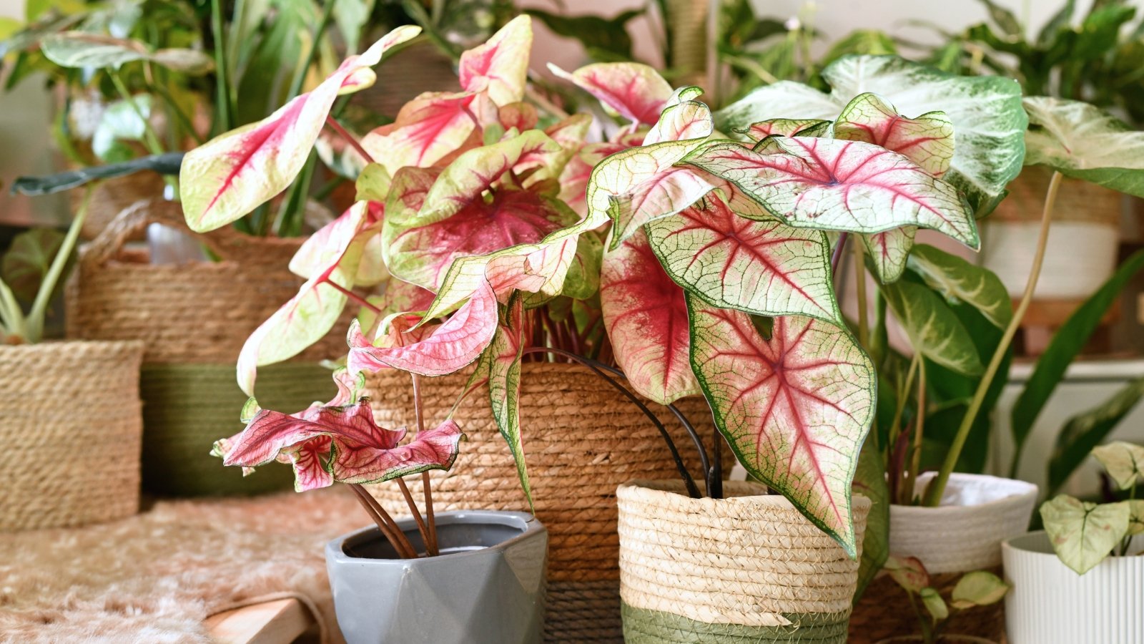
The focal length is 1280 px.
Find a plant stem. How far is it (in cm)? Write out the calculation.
Pixel: (998, 353)
Edges: (934, 506), (1059, 174)
Size in pixels = sqrt((1059 - 934)^2 + (506 - 174)^2) = 355 px
Physical size ≈ 27.0 cm
Distance = focal length * physical size / size in pixels = 1280 * 27.0 / 355 = 97.4 cm
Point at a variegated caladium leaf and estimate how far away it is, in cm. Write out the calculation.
Pixel: (914, 95)
Edges: (726, 106), (1024, 137)
Size in pixels = sqrt((1024 - 726)^2 + (137 - 106)^2) = 300 px
Physical size ≈ 19.1 cm
Distance = focal length * physical size / size in pixels = 1280 * 19.1 / 300 = 81.5 cm
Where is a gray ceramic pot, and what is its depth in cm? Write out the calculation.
Pixel: (443, 583)
Edges: (335, 592), (543, 572)
Size in pixels = sqrt((543 - 335)^2 + (592 - 572)^2) = 209 px
Physical size ≈ 12.4 cm
Distance = focal length * physical size / size in pixels = 1280 * 12.4 / 209 = 75.9 cm
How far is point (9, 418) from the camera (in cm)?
117.3
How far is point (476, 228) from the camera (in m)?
0.819
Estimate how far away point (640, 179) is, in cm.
67.9
